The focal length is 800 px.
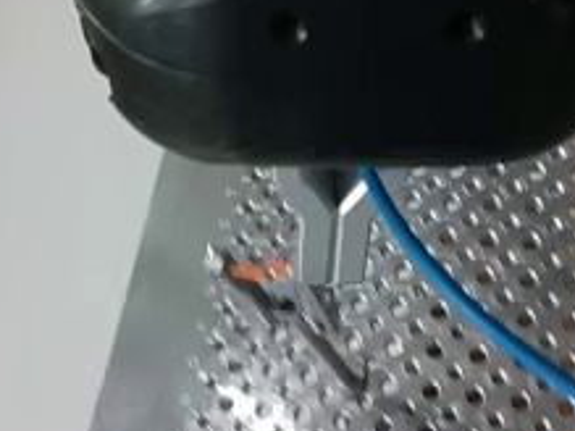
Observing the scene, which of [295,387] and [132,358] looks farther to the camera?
[132,358]

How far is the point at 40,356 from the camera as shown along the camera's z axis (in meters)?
0.478

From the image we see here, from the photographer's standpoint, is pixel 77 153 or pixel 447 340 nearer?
pixel 447 340

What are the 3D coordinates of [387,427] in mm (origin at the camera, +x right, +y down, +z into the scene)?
(48, 101, 383)

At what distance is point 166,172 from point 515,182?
198mm

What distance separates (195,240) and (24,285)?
12.8 cm

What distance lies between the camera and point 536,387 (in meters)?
0.371

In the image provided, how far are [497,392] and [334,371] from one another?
0.076 m

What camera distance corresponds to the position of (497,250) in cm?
40.1

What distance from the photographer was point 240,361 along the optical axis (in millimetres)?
412

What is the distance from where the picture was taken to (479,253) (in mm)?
403

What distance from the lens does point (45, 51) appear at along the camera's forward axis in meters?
0.567

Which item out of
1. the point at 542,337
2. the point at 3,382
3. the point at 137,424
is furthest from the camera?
the point at 3,382

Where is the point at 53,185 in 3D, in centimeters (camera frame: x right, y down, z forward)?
(-15.2, -2.0, 51.8)

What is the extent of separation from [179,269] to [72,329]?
0.286 ft

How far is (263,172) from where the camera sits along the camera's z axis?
454 mm

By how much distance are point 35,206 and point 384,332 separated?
0.830ft

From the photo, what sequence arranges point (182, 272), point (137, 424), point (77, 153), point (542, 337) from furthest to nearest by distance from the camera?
point (77, 153) > point (182, 272) > point (137, 424) > point (542, 337)

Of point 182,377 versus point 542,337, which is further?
point 182,377

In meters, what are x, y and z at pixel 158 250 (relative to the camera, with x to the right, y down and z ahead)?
(-0.073, 0.020, 0.452)

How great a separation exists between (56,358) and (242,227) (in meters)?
0.141

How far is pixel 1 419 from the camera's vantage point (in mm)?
467

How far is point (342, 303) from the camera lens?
0.411 metres
